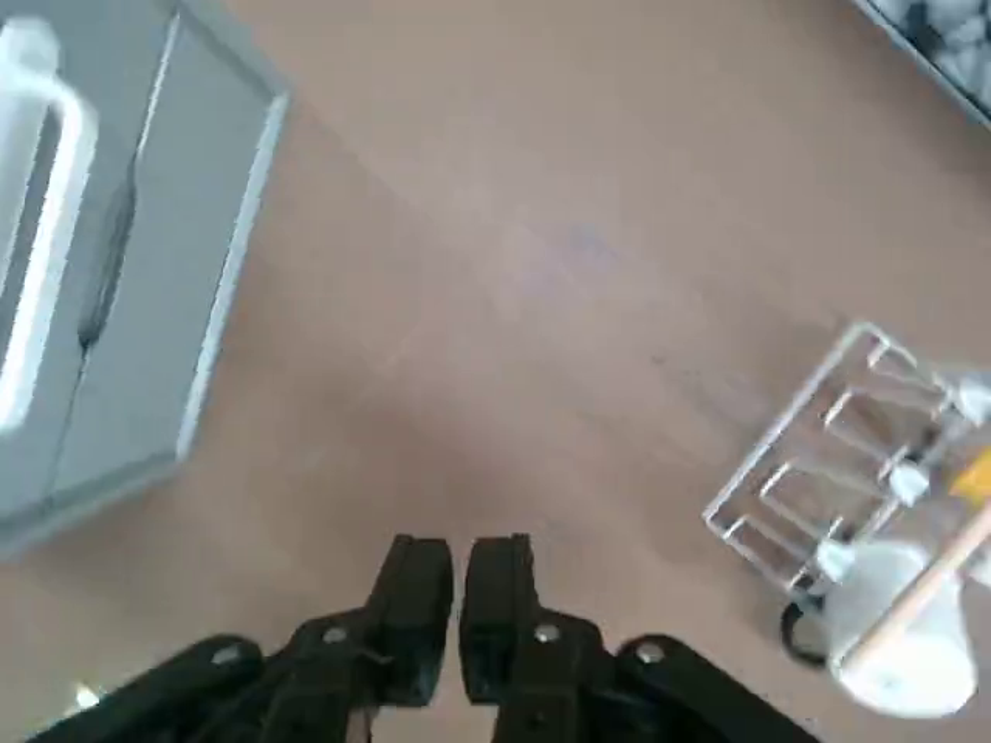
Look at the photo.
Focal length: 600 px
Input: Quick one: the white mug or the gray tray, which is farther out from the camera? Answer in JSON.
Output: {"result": "gray tray"}
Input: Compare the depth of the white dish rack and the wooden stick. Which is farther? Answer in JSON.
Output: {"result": "white dish rack"}
